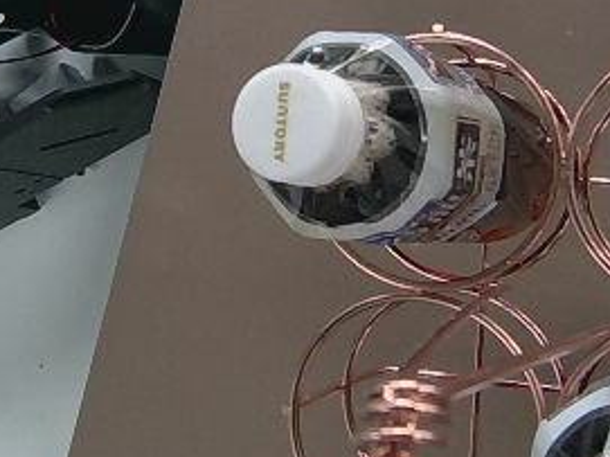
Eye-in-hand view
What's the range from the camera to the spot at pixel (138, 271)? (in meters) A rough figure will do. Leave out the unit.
0.61
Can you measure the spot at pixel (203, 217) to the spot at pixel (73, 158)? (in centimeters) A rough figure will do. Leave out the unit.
13
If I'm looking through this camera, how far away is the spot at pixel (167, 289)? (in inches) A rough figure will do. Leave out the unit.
24
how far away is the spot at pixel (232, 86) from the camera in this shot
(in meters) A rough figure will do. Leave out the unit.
0.60
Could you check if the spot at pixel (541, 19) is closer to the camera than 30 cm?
No.
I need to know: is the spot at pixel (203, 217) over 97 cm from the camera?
No.
